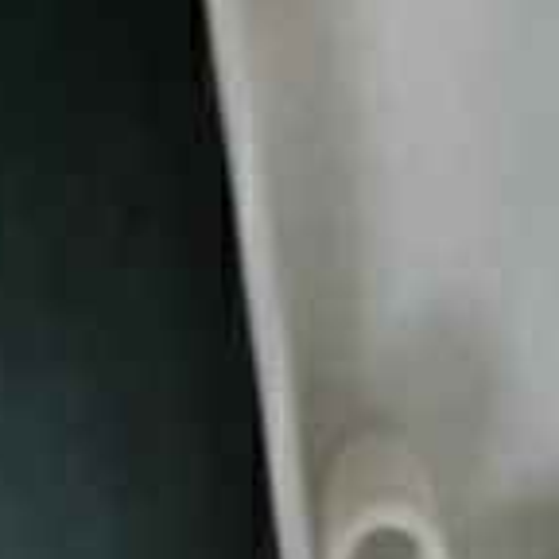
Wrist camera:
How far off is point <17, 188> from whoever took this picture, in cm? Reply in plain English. About 16.9cm.
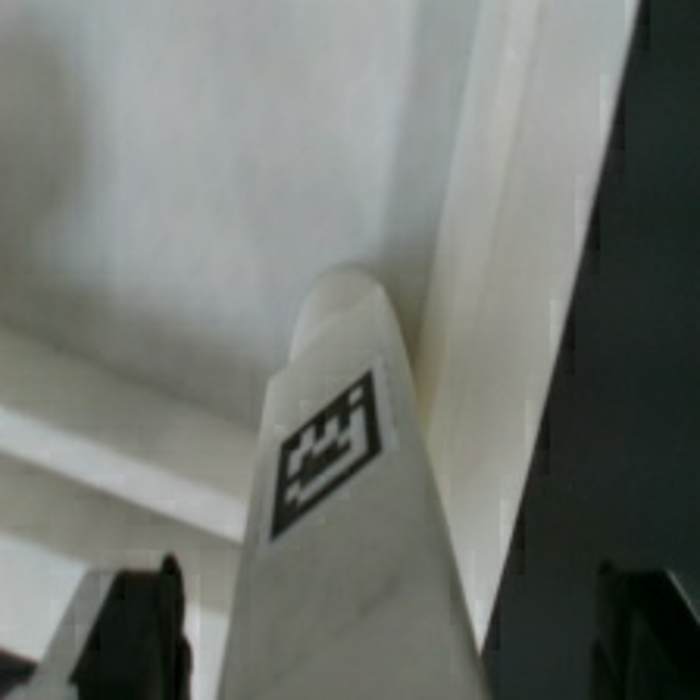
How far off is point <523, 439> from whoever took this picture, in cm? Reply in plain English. About 12.9cm.
